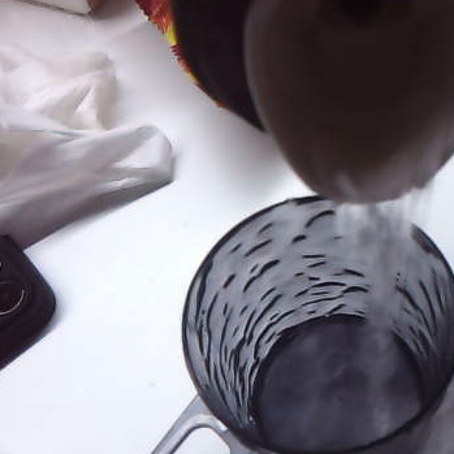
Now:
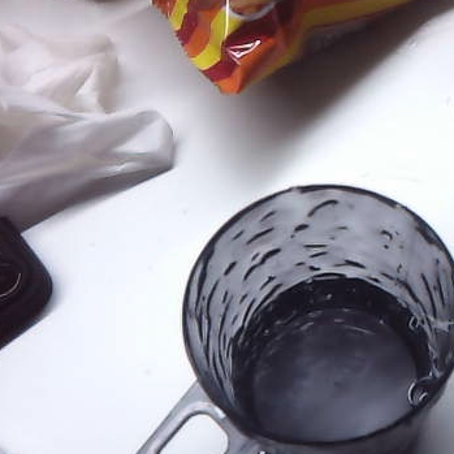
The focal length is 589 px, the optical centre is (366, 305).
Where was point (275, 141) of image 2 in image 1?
[274, 151]
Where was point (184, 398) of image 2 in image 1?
[185, 412]
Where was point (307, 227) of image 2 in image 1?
[305, 237]
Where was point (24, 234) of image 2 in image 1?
[26, 251]
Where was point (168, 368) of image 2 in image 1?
[172, 381]
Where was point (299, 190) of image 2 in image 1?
[296, 202]
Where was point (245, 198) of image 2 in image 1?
[244, 209]
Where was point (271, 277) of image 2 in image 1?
[271, 288]
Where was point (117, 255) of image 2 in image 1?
[119, 270]
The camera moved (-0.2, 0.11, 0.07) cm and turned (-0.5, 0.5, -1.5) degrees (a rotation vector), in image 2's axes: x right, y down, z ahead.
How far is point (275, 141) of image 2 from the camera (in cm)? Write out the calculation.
Same point in image 1: (274, 151)
Lens distortion: small
With the camera's turn undone = (274, 151) rotated by (0.5, -0.5, 1.5) degrees = (273, 143)
Shift in x = 273 − 275 = -2 px, too small to triangulate
Depth by eye ≈ 29.8 cm
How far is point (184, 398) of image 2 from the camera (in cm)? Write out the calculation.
Same point in image 1: (185, 412)
Lens distortion: small
With the camera's turn undone = (185, 412) rotated by (0.5, -0.5, 1.5) degrees = (177, 402)
Shift in x = 177 − 184 = -7 px, too small to triangulate
Depth by eye ≈ 16.4 cm
